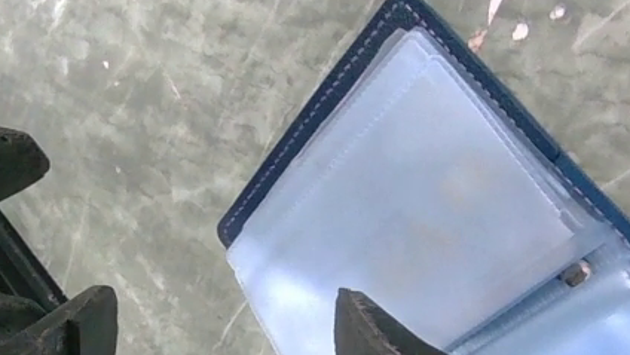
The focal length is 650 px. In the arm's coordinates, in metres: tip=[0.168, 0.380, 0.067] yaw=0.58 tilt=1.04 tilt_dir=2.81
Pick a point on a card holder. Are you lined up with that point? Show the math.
Card holder: pixel (419, 204)
Going straight down, the gripper lands at: (340, 279)
Error right in the image ≈ 0.024 m
Error up in the image ≈ 0.022 m
Image right, in the arm's axes = (cos(yaw), sin(yaw)) = (cos(0.58), sin(0.58)) = (0.836, 0.548)
Image up, in the arm's axes = (-sin(yaw), cos(yaw)) = (-0.548, 0.836)
Move = error right × image right + error up × image up = 0.024 × (0.836, 0.548) + 0.022 × (-0.548, 0.836) = (0.008, 0.032) m
Target = tip + move = (0.168, 0.380) + (0.008, 0.032) = (0.176, 0.412) m
Distance to move = √(0.008² + 0.032²) = 0.033 m
Lined up (within 0.02 m)? 0.033 ≥ 0.02, so no
